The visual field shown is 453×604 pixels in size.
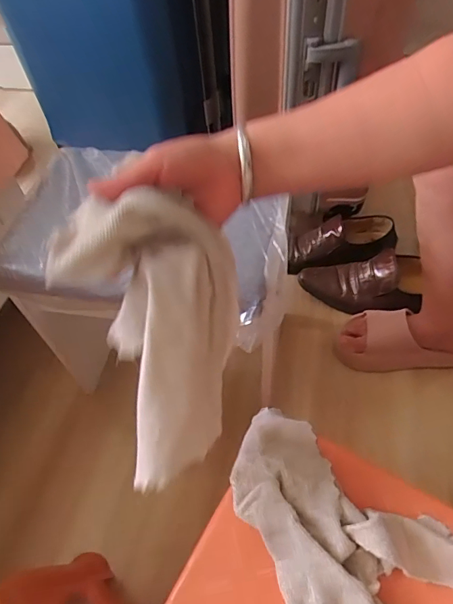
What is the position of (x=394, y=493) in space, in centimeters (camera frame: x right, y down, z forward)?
(14.9, 17.0, 36.4)

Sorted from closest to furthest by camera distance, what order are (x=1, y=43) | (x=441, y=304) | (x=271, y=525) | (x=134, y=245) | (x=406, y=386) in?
(x=134, y=245)
(x=271, y=525)
(x=441, y=304)
(x=406, y=386)
(x=1, y=43)

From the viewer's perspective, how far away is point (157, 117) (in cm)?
130.7

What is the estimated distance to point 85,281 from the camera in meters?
0.27

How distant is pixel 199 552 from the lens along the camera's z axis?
345 millimetres

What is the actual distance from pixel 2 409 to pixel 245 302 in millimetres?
555

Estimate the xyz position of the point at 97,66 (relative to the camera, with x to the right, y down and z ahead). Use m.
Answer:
(-0.317, -0.579, 1.010)

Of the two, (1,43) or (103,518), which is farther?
(1,43)

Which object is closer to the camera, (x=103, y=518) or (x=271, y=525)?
(x=271, y=525)

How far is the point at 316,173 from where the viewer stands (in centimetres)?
29.9

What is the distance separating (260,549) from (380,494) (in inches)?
4.56

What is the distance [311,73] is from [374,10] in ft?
0.36

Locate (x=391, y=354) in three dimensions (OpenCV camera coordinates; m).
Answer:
(0.280, 0.089, 0.699)

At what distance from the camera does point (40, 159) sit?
136.1 centimetres

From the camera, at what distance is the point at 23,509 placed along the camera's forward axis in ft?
2.26

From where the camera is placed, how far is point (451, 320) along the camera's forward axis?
64.1 cm

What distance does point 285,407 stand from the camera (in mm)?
701

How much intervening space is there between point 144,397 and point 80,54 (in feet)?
3.30

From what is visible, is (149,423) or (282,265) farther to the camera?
(282,265)

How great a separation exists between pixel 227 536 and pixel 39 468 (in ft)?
1.61

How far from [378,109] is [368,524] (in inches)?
12.03

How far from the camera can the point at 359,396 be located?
0.70 m

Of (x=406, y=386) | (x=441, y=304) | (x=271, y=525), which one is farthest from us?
(x=406, y=386)
